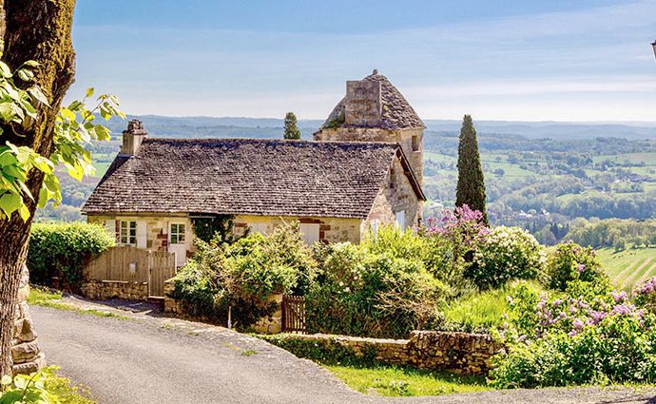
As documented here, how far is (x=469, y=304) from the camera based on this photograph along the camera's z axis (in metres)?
21.6

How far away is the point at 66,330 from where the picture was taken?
18578mm

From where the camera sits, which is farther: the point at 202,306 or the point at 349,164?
the point at 349,164

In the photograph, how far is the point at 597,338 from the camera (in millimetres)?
13633

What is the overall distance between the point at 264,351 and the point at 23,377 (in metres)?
12.2

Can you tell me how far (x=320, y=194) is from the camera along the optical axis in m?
30.9

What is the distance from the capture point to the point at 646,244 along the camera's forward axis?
3095 inches

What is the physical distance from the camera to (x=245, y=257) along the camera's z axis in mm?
23641

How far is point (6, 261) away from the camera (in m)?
6.96

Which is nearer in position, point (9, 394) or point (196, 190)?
point (9, 394)

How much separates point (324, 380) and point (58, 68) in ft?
32.6

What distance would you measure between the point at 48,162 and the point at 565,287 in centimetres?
2267

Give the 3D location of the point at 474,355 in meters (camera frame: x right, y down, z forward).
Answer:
(3.35, 3.49, 18.09)

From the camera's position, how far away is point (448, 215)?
28.5 m

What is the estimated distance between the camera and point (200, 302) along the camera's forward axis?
2311cm

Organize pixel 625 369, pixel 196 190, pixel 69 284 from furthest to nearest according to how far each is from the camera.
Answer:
pixel 196 190, pixel 69 284, pixel 625 369

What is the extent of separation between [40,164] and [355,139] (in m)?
35.7

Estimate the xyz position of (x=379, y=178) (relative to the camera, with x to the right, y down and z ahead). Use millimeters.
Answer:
(2051, -941, 31391)

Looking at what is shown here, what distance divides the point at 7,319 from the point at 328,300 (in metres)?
15.4

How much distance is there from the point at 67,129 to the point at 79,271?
21.3 meters

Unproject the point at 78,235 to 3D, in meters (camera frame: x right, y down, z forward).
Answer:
(-8.56, 1.14, 27.20)

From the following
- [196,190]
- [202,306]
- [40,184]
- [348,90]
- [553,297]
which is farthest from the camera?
[348,90]

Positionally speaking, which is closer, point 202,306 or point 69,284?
point 202,306
